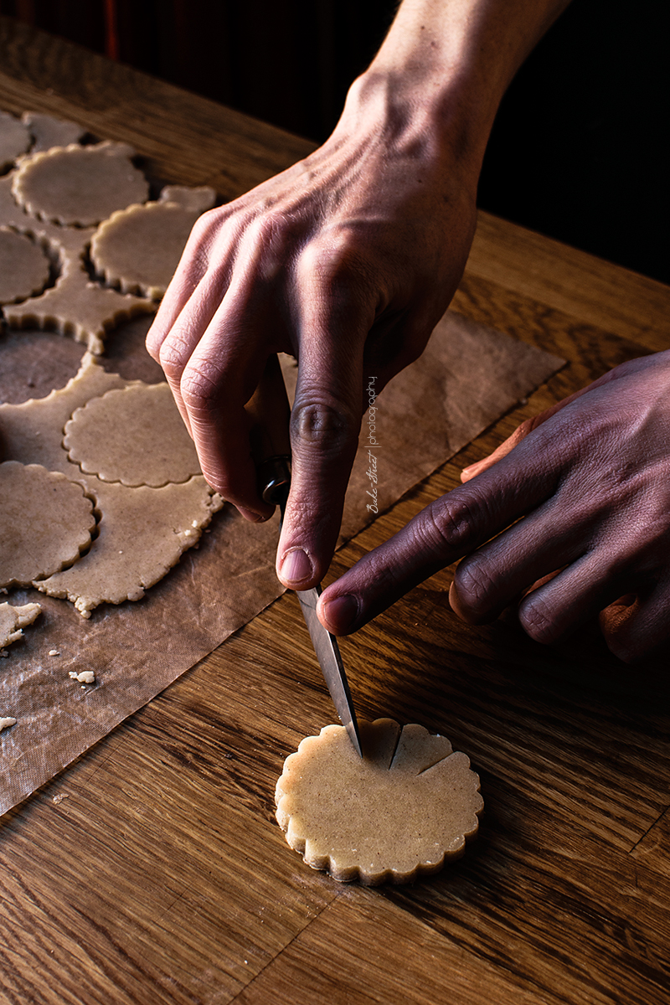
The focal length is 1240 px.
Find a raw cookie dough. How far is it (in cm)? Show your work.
Position in the image: (378, 803)
Opposite edges: (275, 799), (482, 803)
Size in the image = √((482 − 275)² + (803 − 799)²) = 207 px
Physical size ≈ 6.5 cm
Distance from the camera = focal length × physical size ÷ size in the image = 1240 × 6.5 ÷ 207 = 38.9 cm
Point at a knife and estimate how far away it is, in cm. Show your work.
Position in the image: (275, 492)
Opposite edges: (270, 357), (359, 755)
Size in the image = √((359 − 270)² + (755 − 357)²) = 408 px
Physical size ≈ 14.0 cm
Distance from the camera = focal length × physical size ÷ size in the image = 1240 × 14.0 ÷ 408 = 42.5 cm
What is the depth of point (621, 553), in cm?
40.7
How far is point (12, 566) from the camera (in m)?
0.457
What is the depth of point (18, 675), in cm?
42.6
